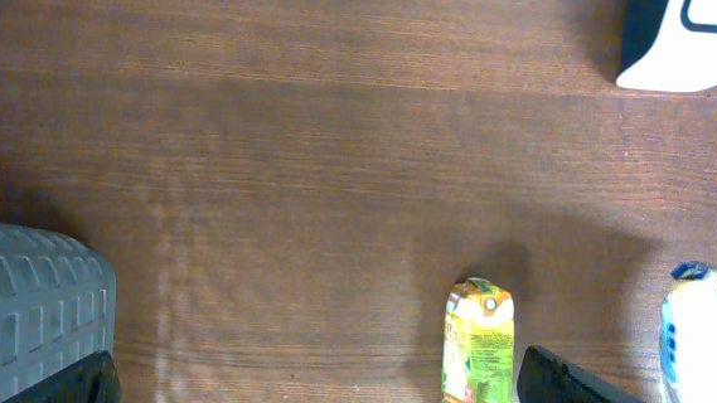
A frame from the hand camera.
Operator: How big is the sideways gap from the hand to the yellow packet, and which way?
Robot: Around 12.4 centimeters right.
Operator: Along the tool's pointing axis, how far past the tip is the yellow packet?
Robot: 17.9 centimeters along the approach axis.
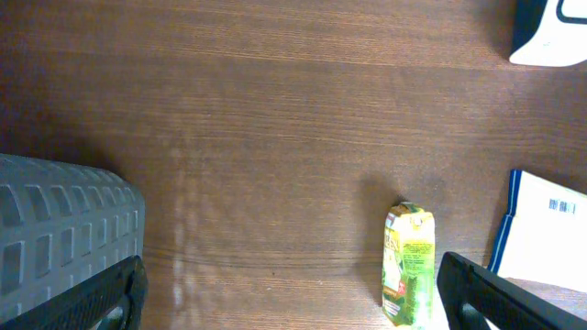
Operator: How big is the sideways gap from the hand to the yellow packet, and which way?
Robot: Around 12.4 centimeters right.
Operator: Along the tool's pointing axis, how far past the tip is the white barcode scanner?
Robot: 30.1 centimeters along the approach axis.
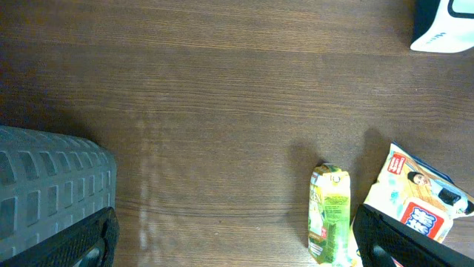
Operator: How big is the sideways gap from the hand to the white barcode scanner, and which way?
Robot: Around 28.8 centimeters right.
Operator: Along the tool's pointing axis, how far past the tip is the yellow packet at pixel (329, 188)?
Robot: 19.6 centimeters along the approach axis.
